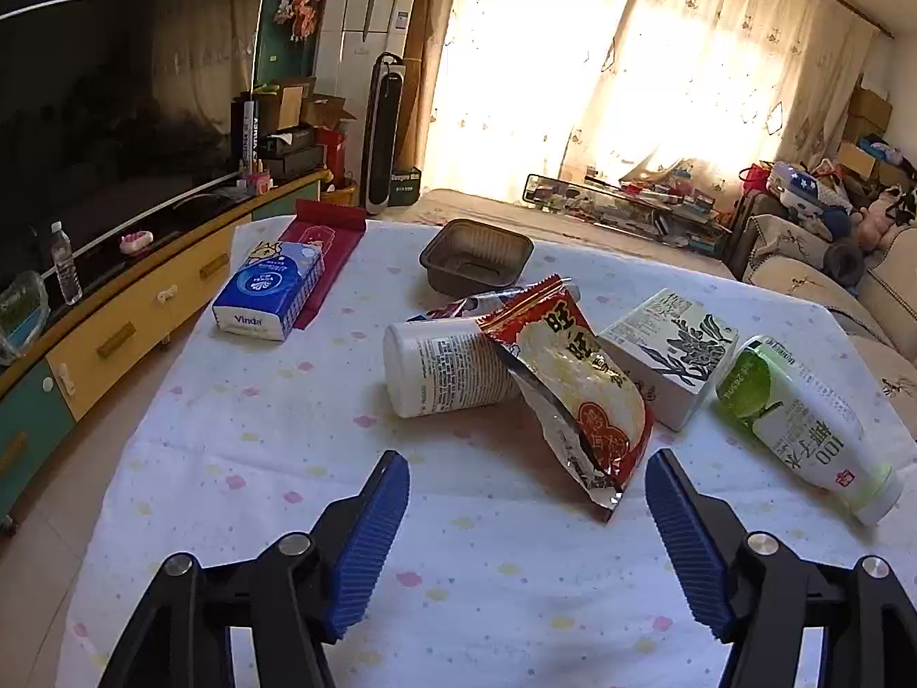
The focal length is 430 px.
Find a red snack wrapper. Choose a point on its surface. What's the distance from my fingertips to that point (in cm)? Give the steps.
Where the fingertips would meet: at (522, 466), depth ≈ 13.1 cm
Red snack wrapper: at (597, 422), depth ≈ 20.0 cm
Ahead = object depth - fingertip depth = 20.0 - 13.1 = 6.9 cm
Right of the fingertips ≈ 3.5 cm
Down from the fingertips ≈ -0.3 cm
Total distance = √(ahead² + right² + down²) = √(6.9² + 3.5² + (-0.3)²) = 7.7 cm
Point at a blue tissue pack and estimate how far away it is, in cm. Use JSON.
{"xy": [262, 299], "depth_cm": 22.7}
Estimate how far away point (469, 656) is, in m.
0.124
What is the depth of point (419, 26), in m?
2.057
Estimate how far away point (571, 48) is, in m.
2.164
